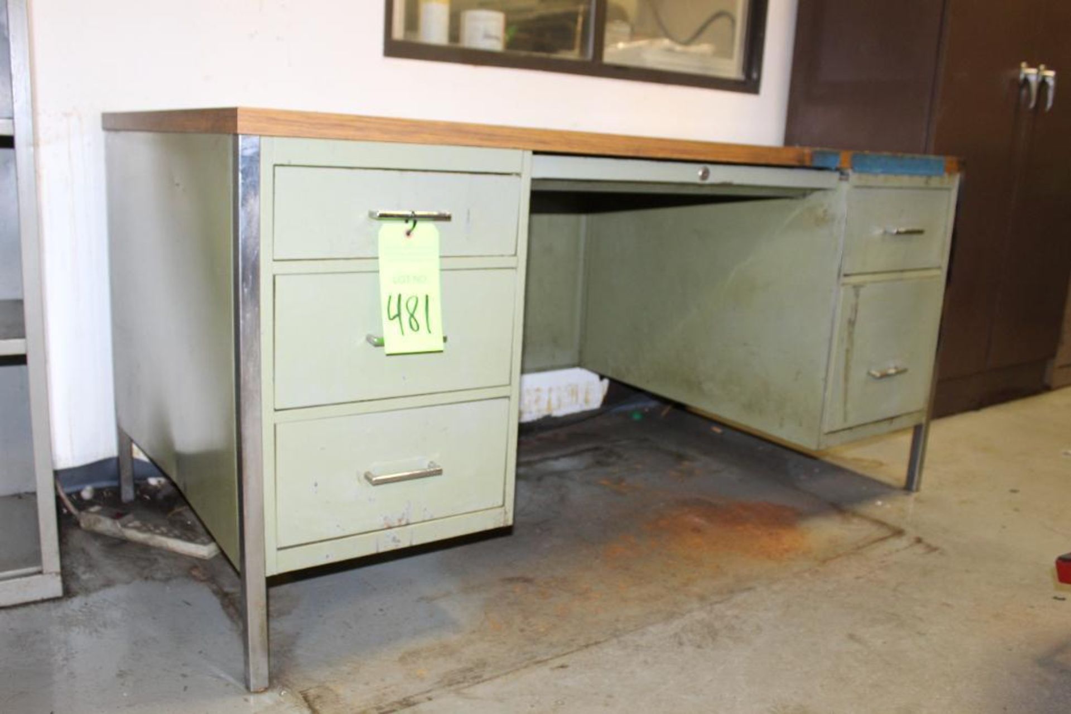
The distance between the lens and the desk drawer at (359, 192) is 2.08 m.
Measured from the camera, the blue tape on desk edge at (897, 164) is 2.81 m away.
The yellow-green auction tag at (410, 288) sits 2.14 m from the camera.
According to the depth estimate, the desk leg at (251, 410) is 2.05 m from the camera.
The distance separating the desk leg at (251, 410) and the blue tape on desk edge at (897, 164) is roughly 1.43 m.
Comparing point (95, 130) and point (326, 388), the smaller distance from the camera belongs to point (326, 388).
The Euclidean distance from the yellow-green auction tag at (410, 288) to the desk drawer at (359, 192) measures 0.17 m.
